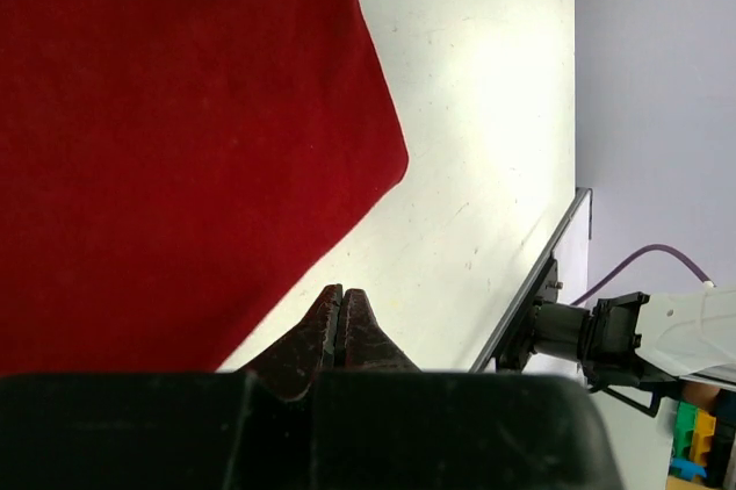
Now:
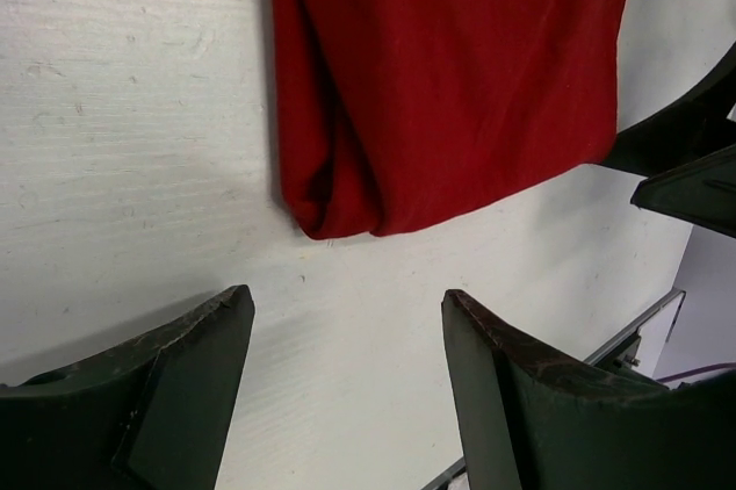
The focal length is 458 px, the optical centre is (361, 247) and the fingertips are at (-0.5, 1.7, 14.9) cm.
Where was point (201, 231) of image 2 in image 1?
out of view
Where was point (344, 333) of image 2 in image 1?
out of view
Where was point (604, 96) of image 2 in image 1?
[377, 124]
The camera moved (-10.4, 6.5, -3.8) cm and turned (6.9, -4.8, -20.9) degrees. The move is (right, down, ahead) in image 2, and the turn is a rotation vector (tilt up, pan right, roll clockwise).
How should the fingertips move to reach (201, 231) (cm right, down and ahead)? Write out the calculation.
Match in image 1: out of view, so can't triangulate
Depth by eye ≈ 14.5 cm
Right of the camera = (x - centre x) · depth / focal length = (201 - 361) · 14.5 / 458 = -5.1 cm
Down from the camera = (y - centre y) · depth / focal length = (231 - 247) · 14.5 / 458 = -0.5 cm
From the fingertips = (right, down, depth) - fingertips = (-5.1, -0.5, 14.5) - (-0.5, 1.7, 14.9) = (-4.6, -2.2, -0.4) cm
Between the fingers? maybe
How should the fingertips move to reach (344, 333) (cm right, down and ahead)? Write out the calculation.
Match in image 1: out of view, so can't triangulate
Depth by eye ≈ 20.8 cm
Right of the camera = (x - centre x) · depth / focal length = (344 - 361) · 20.8 / 458 = -0.8 cm
Down from the camera = (y - centre y) · depth / focal length = (333 - 247) · 20.8 / 458 = 3.9 cm
From the fingertips = (right, down, depth) - fingertips = (-0.8, 3.9, 20.8) - (-0.5, 1.7, 14.9) = (-0.3, 2.2, 5.9) cm
Between the fingers? no
